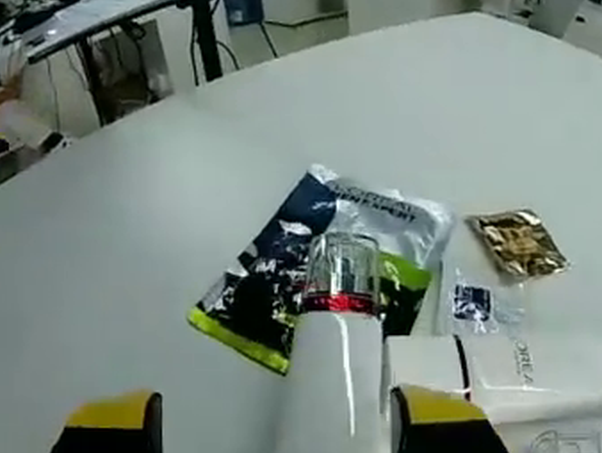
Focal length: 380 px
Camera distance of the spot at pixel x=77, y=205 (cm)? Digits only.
29.7
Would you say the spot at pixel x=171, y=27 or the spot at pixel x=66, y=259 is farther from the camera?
spot at pixel x=171, y=27
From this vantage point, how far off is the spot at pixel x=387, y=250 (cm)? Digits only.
23.6
